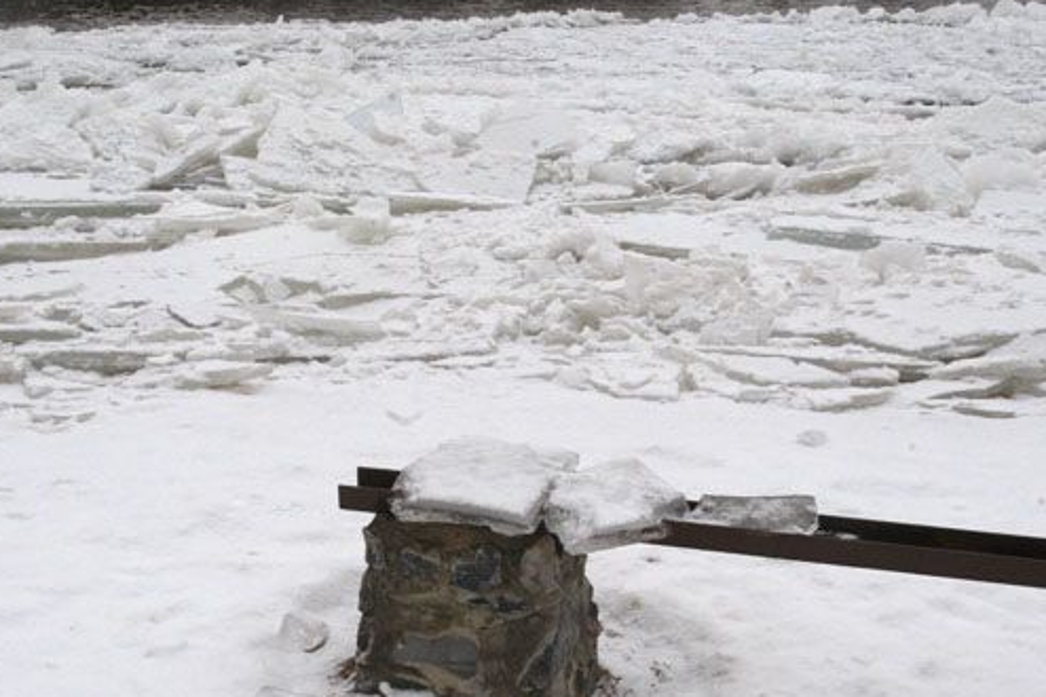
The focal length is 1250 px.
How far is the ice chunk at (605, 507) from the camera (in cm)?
247.9
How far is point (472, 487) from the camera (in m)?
2.50
